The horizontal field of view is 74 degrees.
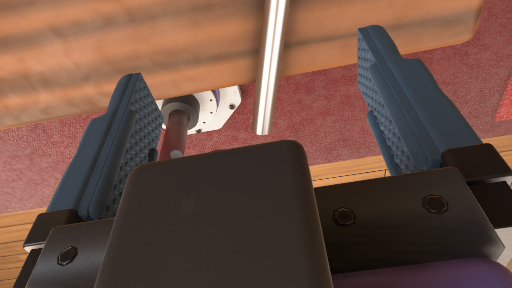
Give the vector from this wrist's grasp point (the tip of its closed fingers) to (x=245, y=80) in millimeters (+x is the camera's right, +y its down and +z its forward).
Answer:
(-8, -28, 156)

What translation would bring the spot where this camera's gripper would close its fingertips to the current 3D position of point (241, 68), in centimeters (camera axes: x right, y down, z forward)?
(-1.1, -3.6, 14.6)

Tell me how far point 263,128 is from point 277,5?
0.12 m

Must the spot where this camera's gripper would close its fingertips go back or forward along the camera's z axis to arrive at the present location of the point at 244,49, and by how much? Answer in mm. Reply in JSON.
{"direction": "forward", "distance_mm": 133}

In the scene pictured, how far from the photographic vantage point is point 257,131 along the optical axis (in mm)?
329

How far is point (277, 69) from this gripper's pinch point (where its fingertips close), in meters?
0.13

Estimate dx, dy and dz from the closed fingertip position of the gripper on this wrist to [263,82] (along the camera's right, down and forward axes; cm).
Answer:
(0.8, -2.2, 13.4)

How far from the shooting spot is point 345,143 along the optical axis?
4.416 feet

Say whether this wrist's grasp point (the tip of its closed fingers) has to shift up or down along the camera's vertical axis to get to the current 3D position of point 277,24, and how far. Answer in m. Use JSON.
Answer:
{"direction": "up", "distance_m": 0.059}

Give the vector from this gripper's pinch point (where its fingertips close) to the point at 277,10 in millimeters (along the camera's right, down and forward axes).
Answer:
(18, -66, 90)

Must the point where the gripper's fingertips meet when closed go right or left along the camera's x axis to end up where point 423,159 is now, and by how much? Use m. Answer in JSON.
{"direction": "right", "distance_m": 0.046}

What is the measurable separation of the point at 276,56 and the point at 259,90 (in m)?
0.04

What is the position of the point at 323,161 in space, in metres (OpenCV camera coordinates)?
(0.282, 0.073, 1.416)

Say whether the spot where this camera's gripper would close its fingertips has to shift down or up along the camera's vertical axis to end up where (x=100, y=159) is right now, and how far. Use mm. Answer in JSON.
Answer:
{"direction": "down", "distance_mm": 36}

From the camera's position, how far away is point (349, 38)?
0.28m

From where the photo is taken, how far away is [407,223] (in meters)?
0.07

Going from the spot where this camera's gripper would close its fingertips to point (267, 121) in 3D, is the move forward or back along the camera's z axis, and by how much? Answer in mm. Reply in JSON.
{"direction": "forward", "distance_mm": 165}

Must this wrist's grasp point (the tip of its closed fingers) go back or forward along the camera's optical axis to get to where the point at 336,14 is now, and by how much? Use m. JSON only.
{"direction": "forward", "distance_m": 0.114}

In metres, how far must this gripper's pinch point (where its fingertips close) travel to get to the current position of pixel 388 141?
0.07
